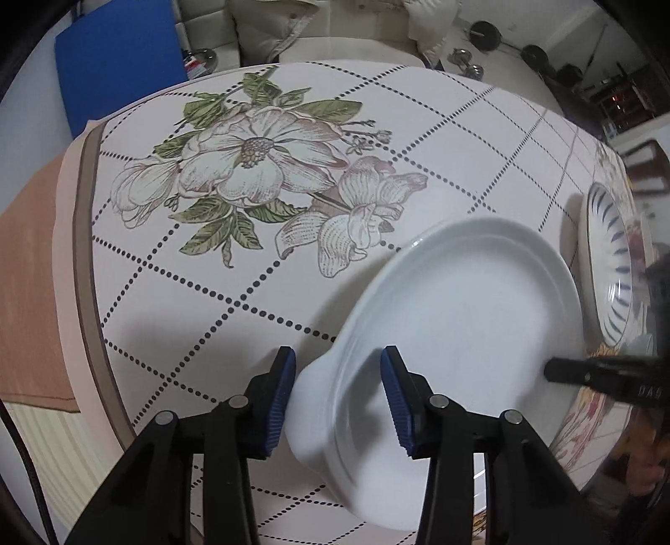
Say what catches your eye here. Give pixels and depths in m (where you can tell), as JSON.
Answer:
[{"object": "blue board", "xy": [117, 62]}, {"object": "cream sofa", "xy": [336, 37]}, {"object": "white oval dish", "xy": [461, 302], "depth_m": 0.134}, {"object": "flowered tablecloth", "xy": [201, 317], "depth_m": 0.120}]

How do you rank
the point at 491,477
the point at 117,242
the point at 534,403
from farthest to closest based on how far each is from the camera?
the point at 534,403 → the point at 117,242 → the point at 491,477

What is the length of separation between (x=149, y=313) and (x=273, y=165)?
108 millimetres

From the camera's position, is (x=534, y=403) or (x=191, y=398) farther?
(x=534, y=403)

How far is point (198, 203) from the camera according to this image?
122 mm

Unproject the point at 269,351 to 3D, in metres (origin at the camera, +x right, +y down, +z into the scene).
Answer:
(-0.034, 0.034, 0.125)

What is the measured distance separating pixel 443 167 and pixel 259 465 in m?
0.218

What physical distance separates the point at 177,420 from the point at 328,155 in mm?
144

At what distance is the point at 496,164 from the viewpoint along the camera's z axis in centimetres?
15.2

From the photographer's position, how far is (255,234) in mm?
126

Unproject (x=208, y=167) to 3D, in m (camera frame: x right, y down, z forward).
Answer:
(-0.073, -0.067, 0.123)

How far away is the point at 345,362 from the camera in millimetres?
117

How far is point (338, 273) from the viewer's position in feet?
0.432

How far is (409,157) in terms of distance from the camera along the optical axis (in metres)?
0.141

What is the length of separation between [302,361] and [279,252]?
0.187 feet

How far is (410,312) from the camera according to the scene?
0.128 metres

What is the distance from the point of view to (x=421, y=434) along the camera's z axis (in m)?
0.061

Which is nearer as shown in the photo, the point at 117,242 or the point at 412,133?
the point at 117,242
